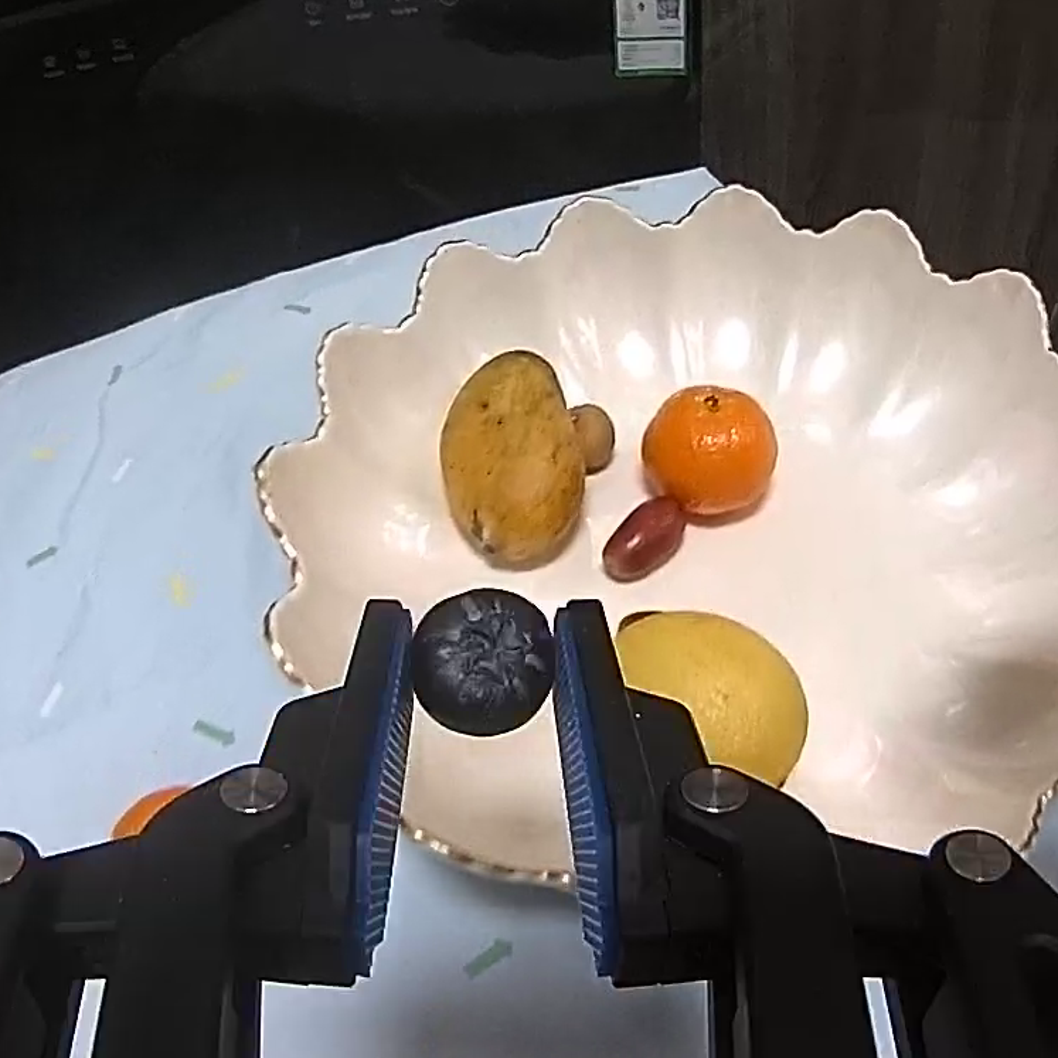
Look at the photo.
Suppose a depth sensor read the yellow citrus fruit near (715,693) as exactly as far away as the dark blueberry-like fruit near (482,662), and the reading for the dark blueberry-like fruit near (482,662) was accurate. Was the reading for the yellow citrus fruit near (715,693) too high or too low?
Too low

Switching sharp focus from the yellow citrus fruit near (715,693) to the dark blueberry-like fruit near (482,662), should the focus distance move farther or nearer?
Nearer

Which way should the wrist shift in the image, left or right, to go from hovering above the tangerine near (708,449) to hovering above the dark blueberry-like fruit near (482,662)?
Left

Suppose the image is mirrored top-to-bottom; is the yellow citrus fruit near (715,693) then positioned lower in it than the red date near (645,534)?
No

